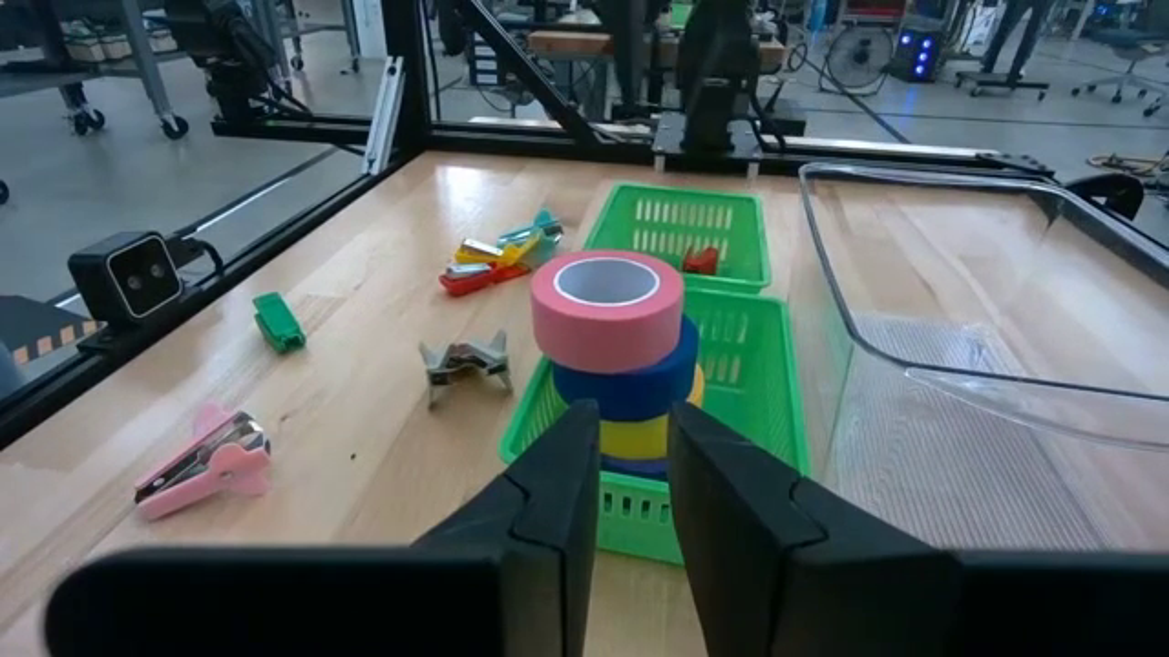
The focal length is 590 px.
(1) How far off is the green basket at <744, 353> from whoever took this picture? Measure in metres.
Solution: 0.332 m
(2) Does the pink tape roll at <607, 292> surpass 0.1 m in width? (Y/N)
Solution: N
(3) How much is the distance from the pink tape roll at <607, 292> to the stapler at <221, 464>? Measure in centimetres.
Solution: 18.5 cm
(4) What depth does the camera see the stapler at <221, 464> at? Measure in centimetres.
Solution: 25.7 cm
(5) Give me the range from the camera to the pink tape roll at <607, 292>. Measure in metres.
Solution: 0.240 m
